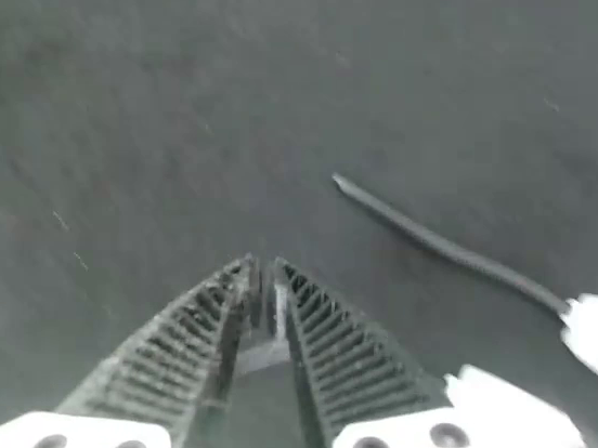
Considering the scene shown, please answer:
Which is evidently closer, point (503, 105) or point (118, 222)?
point (118, 222)

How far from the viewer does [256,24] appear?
8.53 inches

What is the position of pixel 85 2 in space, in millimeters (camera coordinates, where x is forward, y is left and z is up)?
(203, 89, 92)

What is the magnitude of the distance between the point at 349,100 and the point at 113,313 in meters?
0.138

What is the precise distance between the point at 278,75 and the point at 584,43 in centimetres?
15.7

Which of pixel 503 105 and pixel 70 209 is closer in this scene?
pixel 70 209

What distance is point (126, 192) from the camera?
20.4 cm

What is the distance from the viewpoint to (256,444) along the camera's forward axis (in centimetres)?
21.3

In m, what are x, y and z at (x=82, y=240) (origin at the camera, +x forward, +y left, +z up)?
(0.201, 0.088, -0.007)

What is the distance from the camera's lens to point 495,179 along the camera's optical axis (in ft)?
0.777

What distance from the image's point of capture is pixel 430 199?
23.0 cm

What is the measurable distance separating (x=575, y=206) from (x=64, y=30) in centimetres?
24.7

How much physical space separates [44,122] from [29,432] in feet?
0.515

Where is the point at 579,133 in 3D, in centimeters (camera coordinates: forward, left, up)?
(24.5, -13.9, 4.5)

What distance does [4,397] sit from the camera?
7.64 inches

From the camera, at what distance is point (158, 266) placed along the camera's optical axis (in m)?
0.206

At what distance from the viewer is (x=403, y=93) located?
22.9 cm

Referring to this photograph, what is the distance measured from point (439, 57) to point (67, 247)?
0.611 feet

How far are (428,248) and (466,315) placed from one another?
0.036 meters

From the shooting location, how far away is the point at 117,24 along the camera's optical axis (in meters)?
0.205
